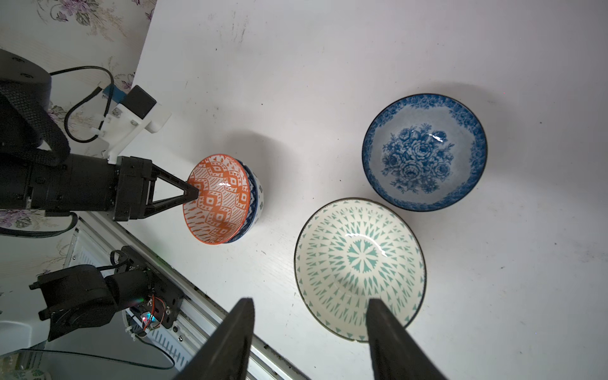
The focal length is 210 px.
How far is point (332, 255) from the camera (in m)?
0.242
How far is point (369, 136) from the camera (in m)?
0.247
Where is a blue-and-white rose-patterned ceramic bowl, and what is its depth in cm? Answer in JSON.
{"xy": [425, 145], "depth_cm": 26.2}
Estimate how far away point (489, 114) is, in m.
0.250
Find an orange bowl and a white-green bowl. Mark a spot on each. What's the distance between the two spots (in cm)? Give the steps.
Orange bowl: at (214, 214), depth ≈ 33.6 cm
White-green bowl: at (359, 259), depth ≈ 23.6 cm
Offset in the image plane ≈ 20.7 cm
Depth offset = 33.6 - 23.6 = 10.0 cm
Total distance = √(offset in the image plane² + depth offset²) = √(20.7² + 10.0²) = 23.0 cm
